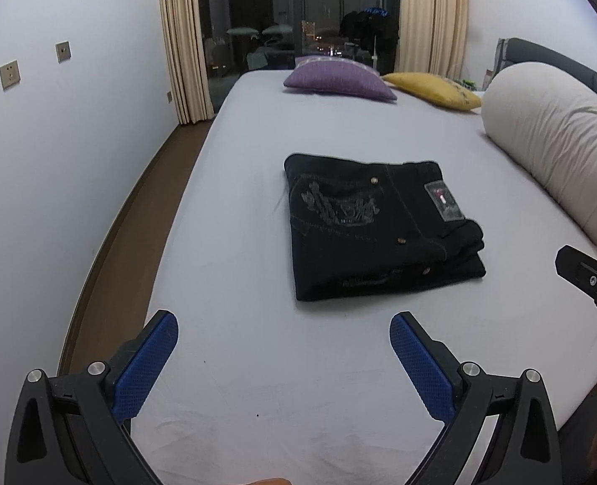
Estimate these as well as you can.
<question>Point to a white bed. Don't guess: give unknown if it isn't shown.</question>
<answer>(291, 388)</answer>
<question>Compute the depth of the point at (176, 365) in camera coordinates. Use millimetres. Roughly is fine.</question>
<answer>206</answer>
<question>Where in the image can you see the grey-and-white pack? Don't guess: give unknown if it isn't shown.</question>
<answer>unknown</answer>
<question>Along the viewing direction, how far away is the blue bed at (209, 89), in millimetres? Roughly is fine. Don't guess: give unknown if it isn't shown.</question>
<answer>unknown</answer>
